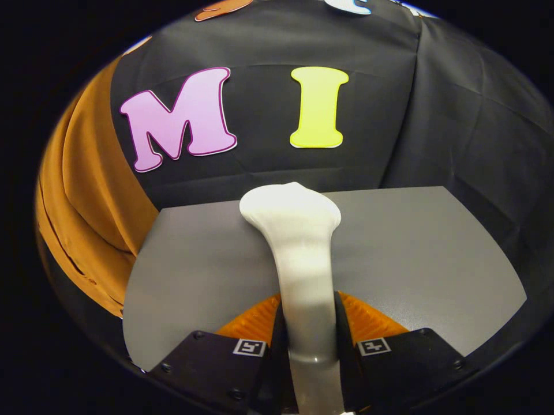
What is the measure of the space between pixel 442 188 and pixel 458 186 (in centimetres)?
36.1

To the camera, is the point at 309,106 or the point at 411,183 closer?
the point at 309,106

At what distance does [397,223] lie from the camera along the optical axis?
7.58 inches

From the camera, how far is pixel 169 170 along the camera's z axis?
52.2 cm

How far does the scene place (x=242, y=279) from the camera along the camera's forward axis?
165 millimetres

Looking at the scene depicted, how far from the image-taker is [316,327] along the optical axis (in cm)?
9.0

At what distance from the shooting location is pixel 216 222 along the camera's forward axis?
0.233 meters

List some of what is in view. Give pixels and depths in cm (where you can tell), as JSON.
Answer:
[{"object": "grey table", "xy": [430, 253], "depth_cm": 14.9}, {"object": "white garment steamer", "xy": [300, 248]}, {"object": "orange-brown garment", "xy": [87, 190]}]

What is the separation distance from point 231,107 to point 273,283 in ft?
1.656

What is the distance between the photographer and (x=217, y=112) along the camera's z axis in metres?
0.442

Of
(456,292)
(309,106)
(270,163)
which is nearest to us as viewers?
(456,292)

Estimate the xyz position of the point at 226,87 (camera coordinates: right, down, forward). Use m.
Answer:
(-0.157, -0.368, 0.399)

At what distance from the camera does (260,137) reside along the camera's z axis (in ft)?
1.743

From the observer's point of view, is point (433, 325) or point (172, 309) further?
point (172, 309)

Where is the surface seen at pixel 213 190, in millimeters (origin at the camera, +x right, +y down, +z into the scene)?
(-217, -66, 613)

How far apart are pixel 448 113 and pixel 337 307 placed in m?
0.730

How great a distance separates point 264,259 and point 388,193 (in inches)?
8.00

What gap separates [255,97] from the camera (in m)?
0.443
